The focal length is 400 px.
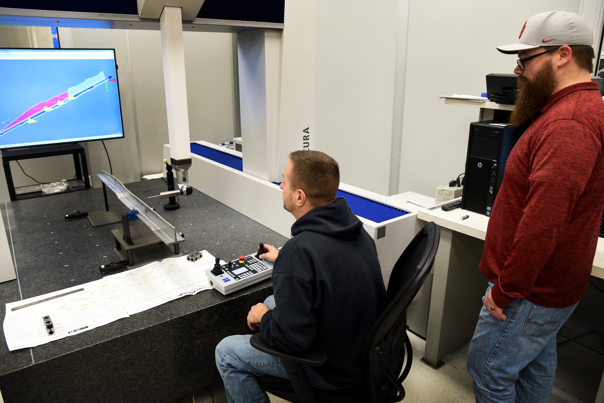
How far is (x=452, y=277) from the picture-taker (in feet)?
5.83

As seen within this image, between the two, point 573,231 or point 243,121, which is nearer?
point 573,231

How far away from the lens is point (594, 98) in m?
1.04

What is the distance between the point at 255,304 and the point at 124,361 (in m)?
0.46

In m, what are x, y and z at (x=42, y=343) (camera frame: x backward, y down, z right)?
(-1.16, 0.41, -0.75)

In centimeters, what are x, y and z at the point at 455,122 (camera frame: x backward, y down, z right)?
(-278, -55, 107)

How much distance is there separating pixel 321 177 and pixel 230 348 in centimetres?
58

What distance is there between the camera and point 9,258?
1465mm

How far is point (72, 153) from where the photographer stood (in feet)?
8.04

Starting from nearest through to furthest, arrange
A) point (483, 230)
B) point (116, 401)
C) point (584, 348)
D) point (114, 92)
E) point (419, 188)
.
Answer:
point (116, 401), point (483, 230), point (584, 348), point (114, 92), point (419, 188)

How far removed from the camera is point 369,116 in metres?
3.36

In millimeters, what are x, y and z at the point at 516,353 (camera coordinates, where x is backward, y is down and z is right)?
(-1190, 453, 641)

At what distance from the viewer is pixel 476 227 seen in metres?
1.58

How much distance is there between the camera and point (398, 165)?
326cm

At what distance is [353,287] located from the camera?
1.04 m

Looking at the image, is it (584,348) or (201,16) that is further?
(584,348)

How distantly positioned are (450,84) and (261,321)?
2316 mm

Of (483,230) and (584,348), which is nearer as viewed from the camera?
(483,230)

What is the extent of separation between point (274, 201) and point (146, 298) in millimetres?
725

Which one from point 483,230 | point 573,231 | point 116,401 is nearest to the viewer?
point 573,231

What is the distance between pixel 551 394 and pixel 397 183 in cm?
187

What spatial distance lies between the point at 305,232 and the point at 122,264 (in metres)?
0.91

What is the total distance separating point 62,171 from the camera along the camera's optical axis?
8.80 feet
